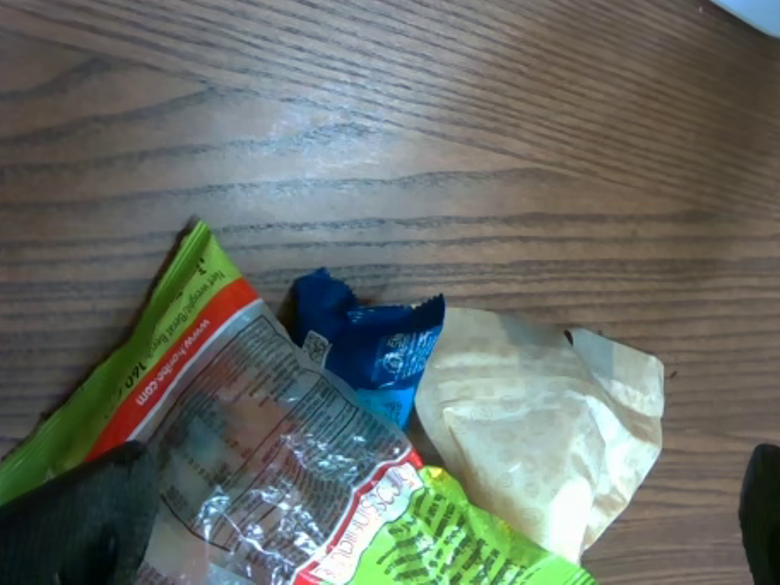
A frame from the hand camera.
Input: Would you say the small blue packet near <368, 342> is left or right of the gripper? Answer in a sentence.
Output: To grasp the small blue packet near <368, 342>, the jaws have to slide left.
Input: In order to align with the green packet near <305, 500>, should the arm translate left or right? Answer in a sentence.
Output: The side of the gripper that the green packet near <305, 500> is on is the left.
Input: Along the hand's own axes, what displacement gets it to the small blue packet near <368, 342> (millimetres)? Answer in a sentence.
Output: Using the gripper's own axes, the move from the fingertips to the small blue packet near <368, 342> is 23 millimetres left, 26 millimetres down and 83 millimetres forward.
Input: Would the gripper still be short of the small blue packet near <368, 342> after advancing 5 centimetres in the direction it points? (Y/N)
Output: Y.
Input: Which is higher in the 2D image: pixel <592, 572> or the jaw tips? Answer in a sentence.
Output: The jaw tips are higher in the 2D image.
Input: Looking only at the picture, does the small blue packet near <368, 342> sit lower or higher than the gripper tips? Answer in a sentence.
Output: In the picture, the small blue packet near <368, 342> appears higher than the gripper tips.
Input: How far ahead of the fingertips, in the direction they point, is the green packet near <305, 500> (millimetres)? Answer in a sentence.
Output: Measured along the approach axis, the fingertips are short of the green packet near <305, 500> by 46 millimetres.
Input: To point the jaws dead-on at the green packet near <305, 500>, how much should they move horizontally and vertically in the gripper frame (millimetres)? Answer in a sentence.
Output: Aligning the claw with the green packet near <305, 500> in the gripper's own frame takes 39 millimetres left and 57 millimetres down.
